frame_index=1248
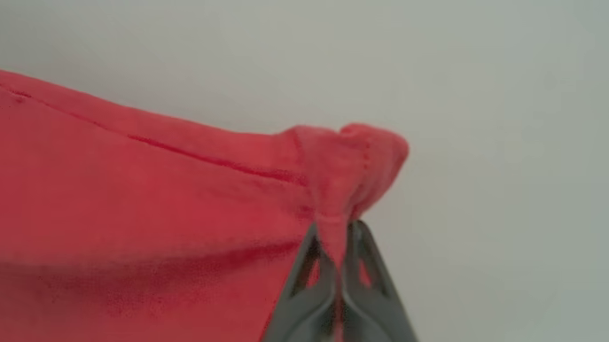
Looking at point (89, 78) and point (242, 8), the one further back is point (89, 78).
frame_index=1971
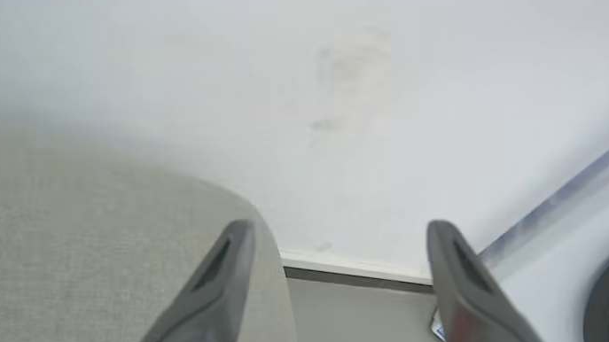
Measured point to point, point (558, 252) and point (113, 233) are 61 cm apart.
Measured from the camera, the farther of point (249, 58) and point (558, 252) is point (558, 252).
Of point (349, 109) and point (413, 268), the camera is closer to point (349, 109).
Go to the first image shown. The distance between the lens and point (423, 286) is 27 cm.
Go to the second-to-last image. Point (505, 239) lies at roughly 24 cm from the camera.
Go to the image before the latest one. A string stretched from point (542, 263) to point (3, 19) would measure 37 cm.
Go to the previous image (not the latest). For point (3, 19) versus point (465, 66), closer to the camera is point (465, 66).
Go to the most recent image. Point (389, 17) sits 50 cm from the camera.
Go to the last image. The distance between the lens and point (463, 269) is 9 cm.
